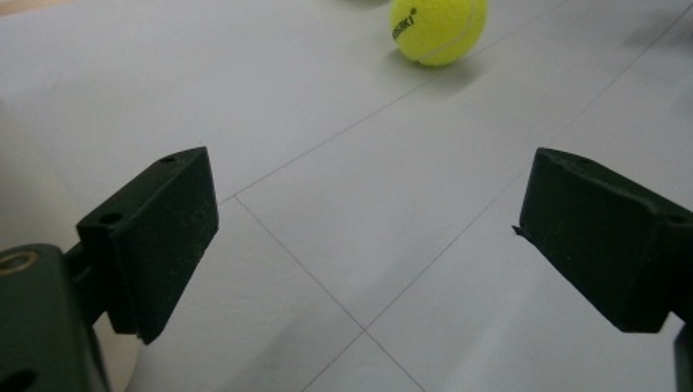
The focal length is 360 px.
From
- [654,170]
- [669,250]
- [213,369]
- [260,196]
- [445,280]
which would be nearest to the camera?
[669,250]

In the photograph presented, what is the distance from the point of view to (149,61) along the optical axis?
253 mm

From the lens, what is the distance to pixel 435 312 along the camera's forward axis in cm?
14.0

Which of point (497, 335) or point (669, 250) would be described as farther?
point (497, 335)

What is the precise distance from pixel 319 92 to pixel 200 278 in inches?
5.75

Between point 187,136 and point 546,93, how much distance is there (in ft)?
0.80

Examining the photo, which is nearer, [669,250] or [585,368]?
[669,250]

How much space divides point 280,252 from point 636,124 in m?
0.25

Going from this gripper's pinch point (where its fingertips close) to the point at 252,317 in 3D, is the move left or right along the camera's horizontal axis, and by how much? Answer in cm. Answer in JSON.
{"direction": "left", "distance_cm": 4.0}

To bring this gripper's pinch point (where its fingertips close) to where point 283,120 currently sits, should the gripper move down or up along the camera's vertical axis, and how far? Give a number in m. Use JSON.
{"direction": "up", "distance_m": 0.042}

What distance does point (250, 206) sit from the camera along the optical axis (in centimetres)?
17.0

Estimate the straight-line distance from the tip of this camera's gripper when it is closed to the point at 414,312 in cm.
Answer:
6.3

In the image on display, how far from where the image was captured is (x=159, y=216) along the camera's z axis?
72 mm

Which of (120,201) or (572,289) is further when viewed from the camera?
(572,289)

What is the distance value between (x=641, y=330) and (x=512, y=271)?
3.55 inches

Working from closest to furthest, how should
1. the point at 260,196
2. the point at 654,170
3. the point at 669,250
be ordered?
the point at 669,250, the point at 260,196, the point at 654,170

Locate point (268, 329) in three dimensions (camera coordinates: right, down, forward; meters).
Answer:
(-0.029, 0.049, 0.131)

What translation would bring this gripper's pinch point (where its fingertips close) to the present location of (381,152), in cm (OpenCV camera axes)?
(1.5, -2.0, 9.3)

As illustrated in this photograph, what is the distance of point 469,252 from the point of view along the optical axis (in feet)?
0.52

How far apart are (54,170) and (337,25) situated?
0.23 metres

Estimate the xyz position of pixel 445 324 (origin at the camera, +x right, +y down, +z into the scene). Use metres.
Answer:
(0.038, 0.050, 0.137)

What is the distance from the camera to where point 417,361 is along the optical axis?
12.7 cm

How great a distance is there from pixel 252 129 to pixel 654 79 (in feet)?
1.01

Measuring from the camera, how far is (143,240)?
0.07 metres

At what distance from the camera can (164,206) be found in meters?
0.07

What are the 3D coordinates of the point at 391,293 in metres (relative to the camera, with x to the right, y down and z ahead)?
(0.018, 0.040, 0.144)

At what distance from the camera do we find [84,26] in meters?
0.28
